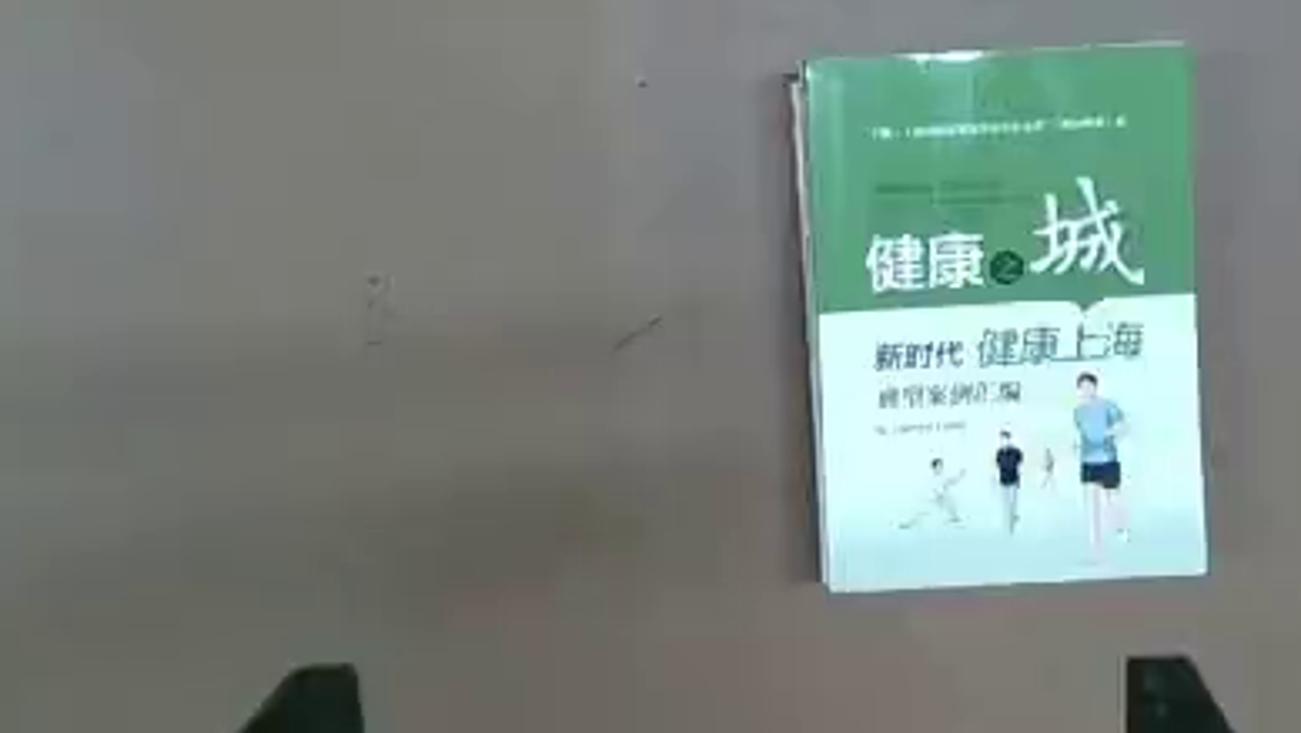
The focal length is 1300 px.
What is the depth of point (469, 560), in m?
0.613
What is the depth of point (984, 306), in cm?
57.7
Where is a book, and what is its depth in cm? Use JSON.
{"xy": [998, 199], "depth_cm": 57.5}
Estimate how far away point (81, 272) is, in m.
0.598
